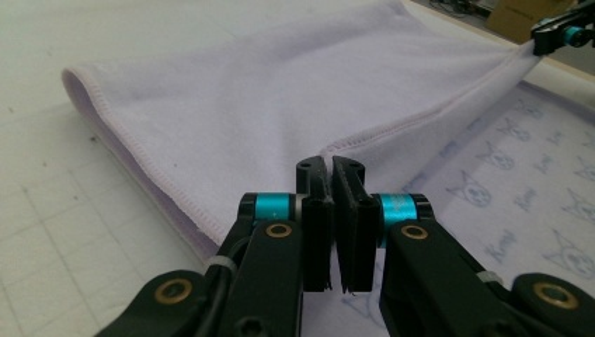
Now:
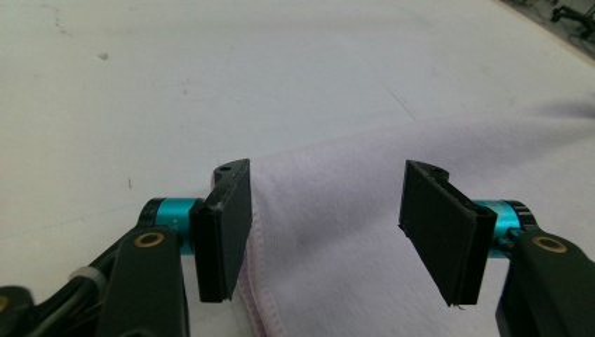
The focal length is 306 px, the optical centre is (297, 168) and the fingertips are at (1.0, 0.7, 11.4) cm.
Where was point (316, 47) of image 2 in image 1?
[165, 14]
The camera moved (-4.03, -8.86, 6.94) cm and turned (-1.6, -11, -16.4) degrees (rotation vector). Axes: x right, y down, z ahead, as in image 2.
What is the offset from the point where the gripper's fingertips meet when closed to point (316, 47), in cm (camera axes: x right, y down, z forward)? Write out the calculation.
In image 1: (165, 14)
Lens distortion: small
Corrected for the turn = (165, 14) rotated by (1.6, 11, 16.4) degrees = (275, -11)
Shift in y = -11 - 47 = -58 px
Pixels from centre = -11 - 168 = -179 px
Depth = (focal length · move down - pixels from centre · move ahead) / shift = (306 · (-8.86) - (-179) · 6.94) / (-58) = (-2711.16 - (-1242.26)) / (-58) = -1468.9 / (-58) = 25.3 cm
Right of the camera = (x - centre x) · depth / focal length = (316 - 297) · 25.3 / 306 = 1.6 cm
Down from the camera = (y - centre y) · depth / focal length = (47 - 168) · 25.3 / 306 = -10.0 cm
From the fingertips = (right, down, depth) - fingertips = (1.6, -10.0, 25.3) - (1.0, 0.7, 11.4) = (0.6, -10.7, 13.9) cm
If I closed now, would that point be between the fingertips? no
